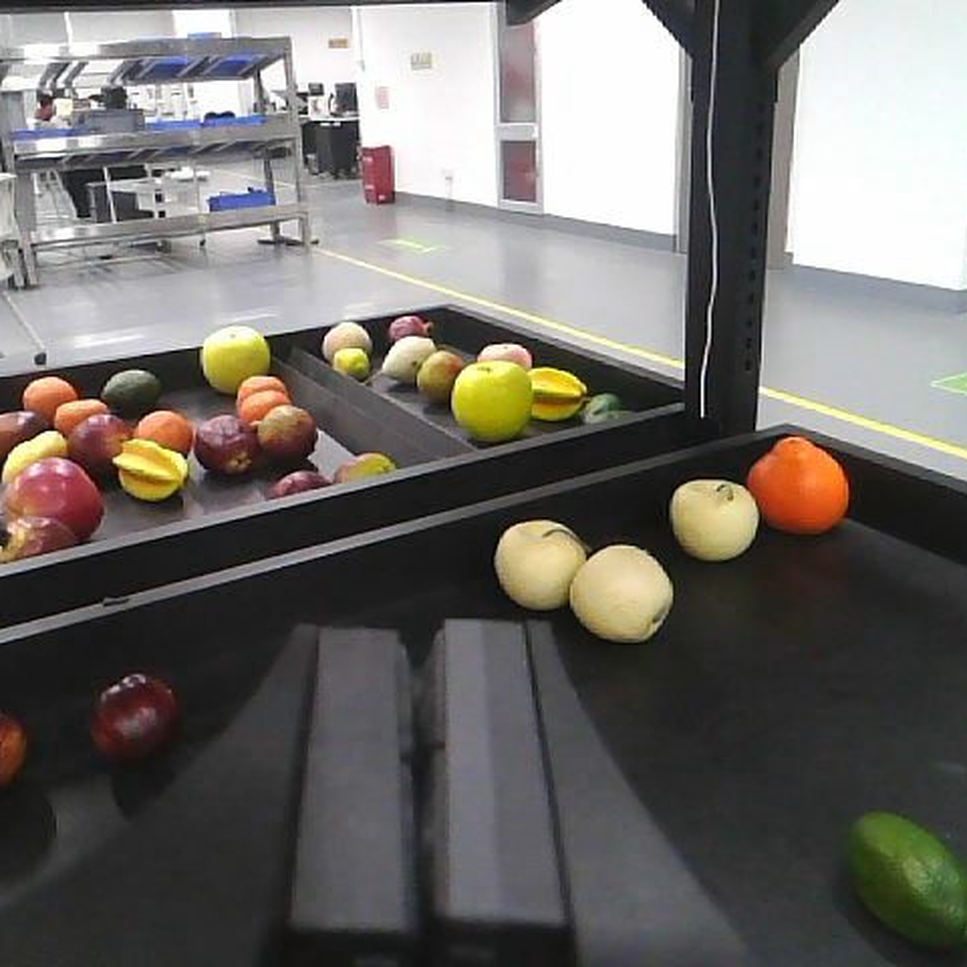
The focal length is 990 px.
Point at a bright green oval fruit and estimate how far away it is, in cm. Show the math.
Pixel: (909, 877)
Edges: (880, 920), (944, 845)
Size in pixels = sqrt((944 - 880)^2 + (920 - 845)^2) = 99 px
Actual size: about 5.3 cm
Distance from the camera = focal length * actual size / size in pixels = 990 * 5.3 / 99 = 53.0 cm
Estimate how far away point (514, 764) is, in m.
0.09
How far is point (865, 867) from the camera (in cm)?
55.4
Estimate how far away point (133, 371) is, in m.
1.51
